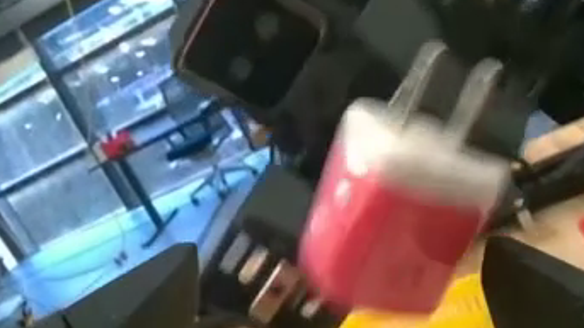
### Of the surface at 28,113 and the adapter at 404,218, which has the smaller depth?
The adapter at 404,218 is nearer.

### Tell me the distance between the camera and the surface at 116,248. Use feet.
14.9 ft.

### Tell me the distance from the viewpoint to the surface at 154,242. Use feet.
Maybe 13.9 ft.

